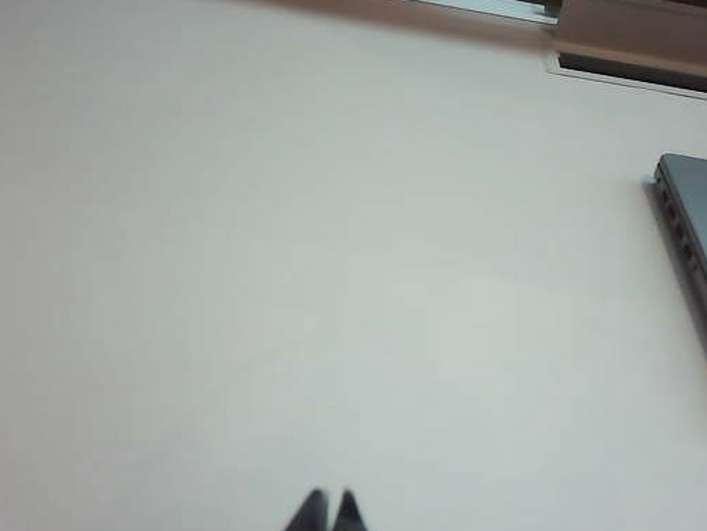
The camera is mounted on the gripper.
1. Of the spot at x=496, y=79 and the spot at x=275, y=281, which has the smaller depth? Reply in plain English.
The spot at x=275, y=281 is the nearer one.
2. Find the distance between the spot at x=145, y=88 and the camera. Reply in plain English.
The spot at x=145, y=88 sits about 18.4 inches away.
3. I need the actual distance from the spot at x=84, y=132 to the spot at x=275, y=281, not the on-screen one. Reply in plain English.
7.3 inches
4. i need the depth for the spot at x=92, y=385
Reply in plain English.
It's 10.1 inches away.
5. When you look at this photo, can you tell me which of the two, the spot at x=84, y=132 or the spot at x=584, y=356, is positioned farther away from the camera that took it? Reply in plain English.
The farther one is the spot at x=84, y=132.
6. distance camera the spot at x=320, y=68
Reply in plain English.
Somewhere near 20.9 inches.
7. How distant is the spot at x=496, y=79 from the spot at x=320, y=68? Reply in plain English.
6.2 inches
